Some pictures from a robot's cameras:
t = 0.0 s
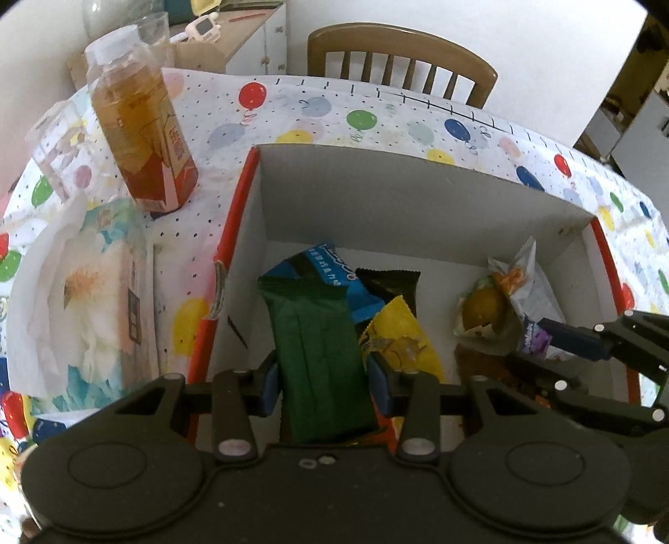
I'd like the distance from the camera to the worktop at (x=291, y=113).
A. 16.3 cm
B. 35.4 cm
B
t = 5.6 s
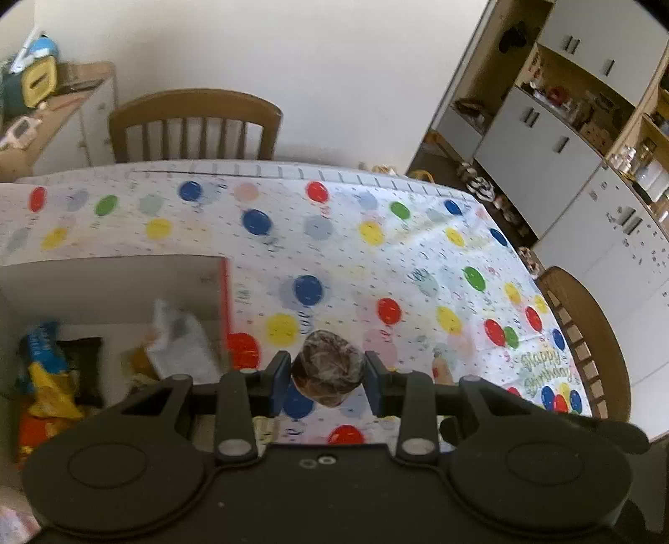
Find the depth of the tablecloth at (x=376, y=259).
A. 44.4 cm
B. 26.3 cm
A
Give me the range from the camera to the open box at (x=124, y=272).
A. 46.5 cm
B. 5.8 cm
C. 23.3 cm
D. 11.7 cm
C
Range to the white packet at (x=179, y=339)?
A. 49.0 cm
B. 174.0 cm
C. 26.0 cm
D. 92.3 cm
C
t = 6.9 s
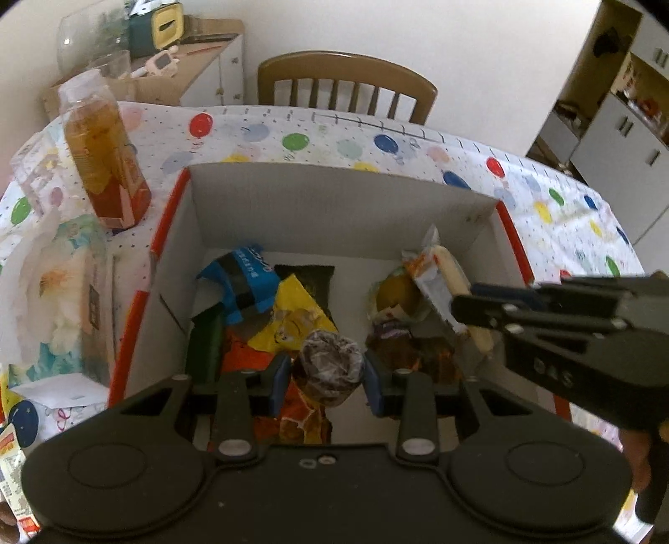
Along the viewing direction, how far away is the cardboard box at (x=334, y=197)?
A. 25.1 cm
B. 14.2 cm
A
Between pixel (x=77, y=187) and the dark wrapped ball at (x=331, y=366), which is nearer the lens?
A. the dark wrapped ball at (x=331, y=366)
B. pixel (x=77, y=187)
A
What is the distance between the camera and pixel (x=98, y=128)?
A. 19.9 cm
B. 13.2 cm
A
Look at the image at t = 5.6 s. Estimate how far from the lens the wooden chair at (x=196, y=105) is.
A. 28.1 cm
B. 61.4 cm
B
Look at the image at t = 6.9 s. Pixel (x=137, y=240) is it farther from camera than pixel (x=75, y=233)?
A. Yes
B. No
A
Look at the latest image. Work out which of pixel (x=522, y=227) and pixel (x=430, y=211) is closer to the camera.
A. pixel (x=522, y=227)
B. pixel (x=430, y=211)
B
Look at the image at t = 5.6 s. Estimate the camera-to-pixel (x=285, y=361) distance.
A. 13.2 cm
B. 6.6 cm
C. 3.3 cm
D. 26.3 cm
A
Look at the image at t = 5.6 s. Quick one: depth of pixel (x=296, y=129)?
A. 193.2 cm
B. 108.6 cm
B
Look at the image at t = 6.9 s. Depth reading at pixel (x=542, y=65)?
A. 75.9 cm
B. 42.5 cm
A
